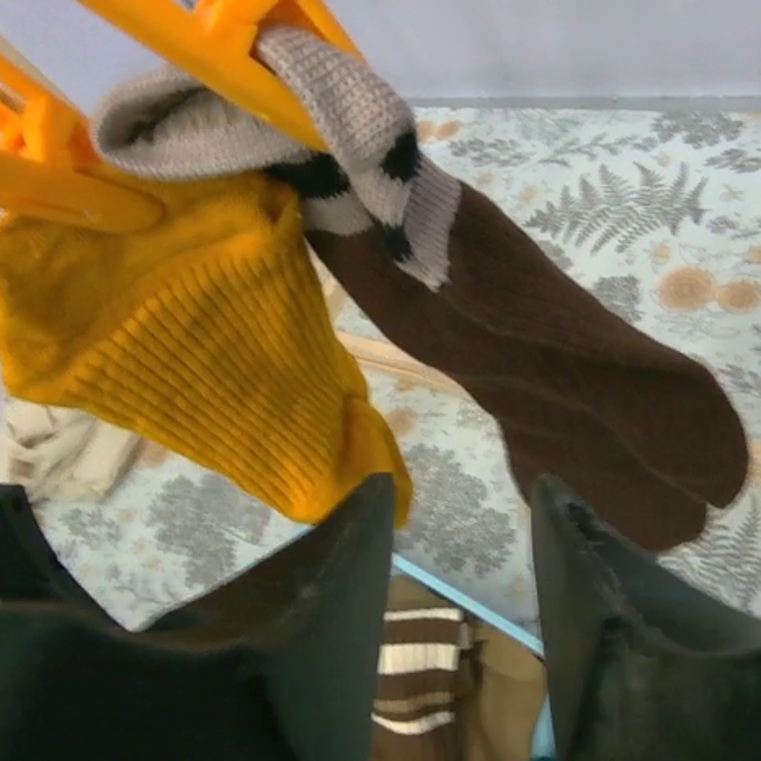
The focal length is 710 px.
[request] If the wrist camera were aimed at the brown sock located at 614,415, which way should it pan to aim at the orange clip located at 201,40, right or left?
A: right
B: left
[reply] B
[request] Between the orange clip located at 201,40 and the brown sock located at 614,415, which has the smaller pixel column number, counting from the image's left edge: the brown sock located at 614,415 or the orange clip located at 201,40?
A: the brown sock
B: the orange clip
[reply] B
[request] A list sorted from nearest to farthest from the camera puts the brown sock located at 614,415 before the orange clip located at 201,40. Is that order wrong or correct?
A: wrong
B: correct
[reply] A
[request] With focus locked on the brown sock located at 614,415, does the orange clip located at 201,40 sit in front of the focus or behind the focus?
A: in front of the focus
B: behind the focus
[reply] A
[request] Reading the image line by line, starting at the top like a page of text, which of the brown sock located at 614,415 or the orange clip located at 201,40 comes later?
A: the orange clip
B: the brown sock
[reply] B
